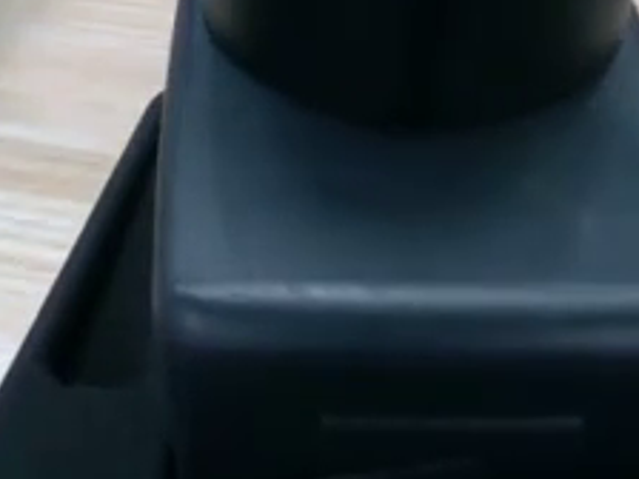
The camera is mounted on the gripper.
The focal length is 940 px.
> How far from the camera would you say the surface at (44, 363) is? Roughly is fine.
about 8cm
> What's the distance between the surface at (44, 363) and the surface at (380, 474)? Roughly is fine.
about 3cm
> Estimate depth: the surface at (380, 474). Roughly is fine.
about 7cm
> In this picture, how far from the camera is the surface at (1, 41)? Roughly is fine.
about 37cm
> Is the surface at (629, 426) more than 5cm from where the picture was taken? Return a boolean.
true
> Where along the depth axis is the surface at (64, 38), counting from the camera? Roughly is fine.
about 37cm
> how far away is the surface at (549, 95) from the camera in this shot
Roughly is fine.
about 7cm
